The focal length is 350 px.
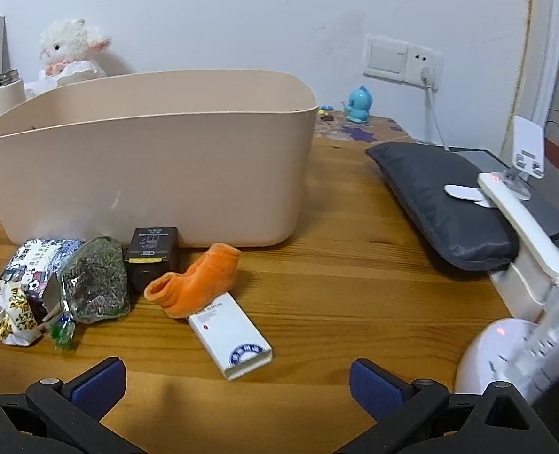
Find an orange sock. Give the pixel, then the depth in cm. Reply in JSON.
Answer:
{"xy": [197, 283], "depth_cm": 20.6}

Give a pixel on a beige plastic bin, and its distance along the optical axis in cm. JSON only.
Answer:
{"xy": [150, 156], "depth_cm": 21.9}

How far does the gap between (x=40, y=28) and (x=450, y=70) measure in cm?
89.3

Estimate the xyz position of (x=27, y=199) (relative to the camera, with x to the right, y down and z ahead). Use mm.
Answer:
(-198, -30, 228)

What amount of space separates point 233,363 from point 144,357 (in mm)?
59

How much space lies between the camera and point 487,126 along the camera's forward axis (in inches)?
28.63

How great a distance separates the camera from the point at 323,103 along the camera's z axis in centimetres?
71.0

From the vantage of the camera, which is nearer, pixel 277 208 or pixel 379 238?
pixel 277 208

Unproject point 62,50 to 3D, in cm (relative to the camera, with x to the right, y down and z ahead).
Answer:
(-38.4, -34.8, 50.3)

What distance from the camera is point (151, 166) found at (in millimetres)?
224

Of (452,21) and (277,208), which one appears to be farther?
(452,21)

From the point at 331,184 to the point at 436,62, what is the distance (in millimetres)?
484

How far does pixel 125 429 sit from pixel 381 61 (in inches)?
29.16

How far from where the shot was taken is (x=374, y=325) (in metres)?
0.233

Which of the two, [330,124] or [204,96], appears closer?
[204,96]

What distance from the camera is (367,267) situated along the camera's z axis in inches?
11.25

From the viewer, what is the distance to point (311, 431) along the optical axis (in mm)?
165

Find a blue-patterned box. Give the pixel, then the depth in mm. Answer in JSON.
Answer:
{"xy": [33, 264], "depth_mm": 221}

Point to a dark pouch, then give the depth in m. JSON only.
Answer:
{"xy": [441, 203], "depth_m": 0.305}

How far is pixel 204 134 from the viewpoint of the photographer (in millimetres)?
215

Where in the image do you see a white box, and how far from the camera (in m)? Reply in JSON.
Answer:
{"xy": [235, 342], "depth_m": 0.193}

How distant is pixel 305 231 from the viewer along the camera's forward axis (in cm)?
32.1

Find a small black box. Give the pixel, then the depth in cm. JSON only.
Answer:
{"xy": [153, 255], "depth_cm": 22.7}
